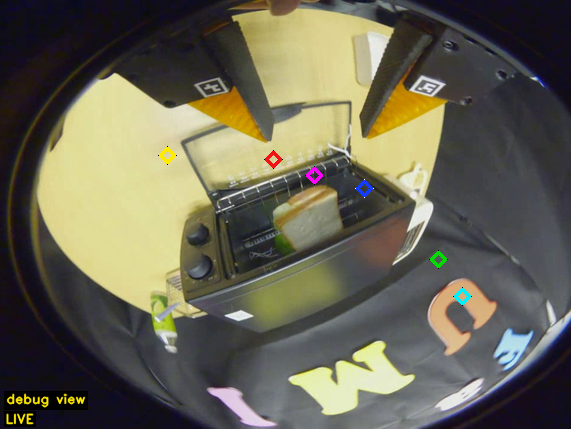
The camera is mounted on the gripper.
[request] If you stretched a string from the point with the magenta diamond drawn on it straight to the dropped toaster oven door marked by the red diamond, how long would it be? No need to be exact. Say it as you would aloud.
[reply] three inches
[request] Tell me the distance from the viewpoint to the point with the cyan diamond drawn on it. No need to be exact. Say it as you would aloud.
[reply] sixteen inches
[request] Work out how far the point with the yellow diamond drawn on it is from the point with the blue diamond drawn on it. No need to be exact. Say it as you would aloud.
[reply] thirteen inches
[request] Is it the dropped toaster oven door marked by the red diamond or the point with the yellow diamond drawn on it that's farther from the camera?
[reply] the dropped toaster oven door marked by the red diamond
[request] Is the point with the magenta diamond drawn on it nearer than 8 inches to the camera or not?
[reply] nope
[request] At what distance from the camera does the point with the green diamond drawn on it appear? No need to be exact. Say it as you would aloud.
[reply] twenty-one inches
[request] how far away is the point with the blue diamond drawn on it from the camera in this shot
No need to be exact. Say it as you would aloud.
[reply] twelve inches
